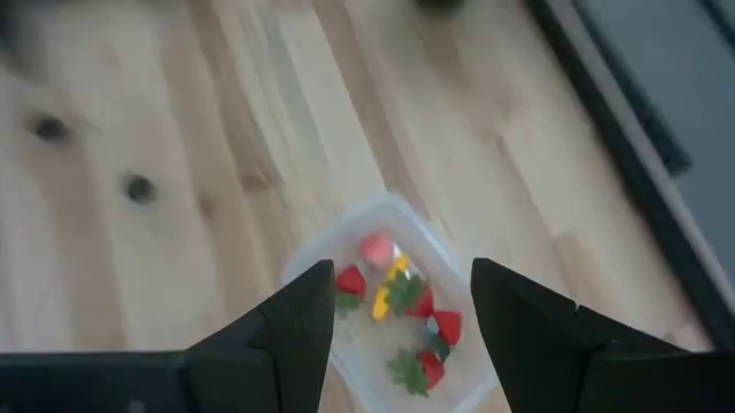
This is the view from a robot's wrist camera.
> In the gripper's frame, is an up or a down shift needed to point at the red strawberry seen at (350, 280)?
down
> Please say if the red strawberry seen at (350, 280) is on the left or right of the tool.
left
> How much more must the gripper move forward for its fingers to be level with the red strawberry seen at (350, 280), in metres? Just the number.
0.180
